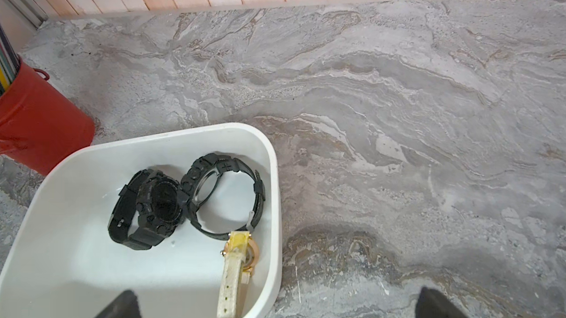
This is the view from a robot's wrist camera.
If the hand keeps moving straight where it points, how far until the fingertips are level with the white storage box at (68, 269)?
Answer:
The white storage box at (68, 269) is 0.162 metres ahead.
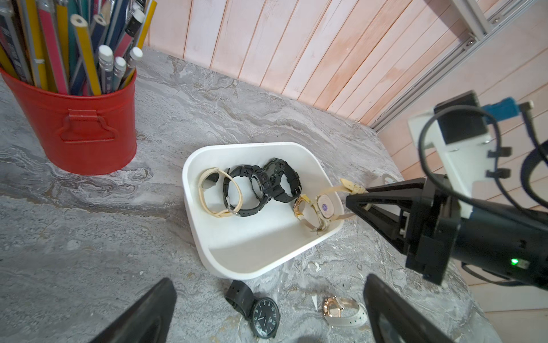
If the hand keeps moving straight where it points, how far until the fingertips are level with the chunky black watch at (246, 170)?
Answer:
The chunky black watch at (246, 170) is 0.213 metres ahead.
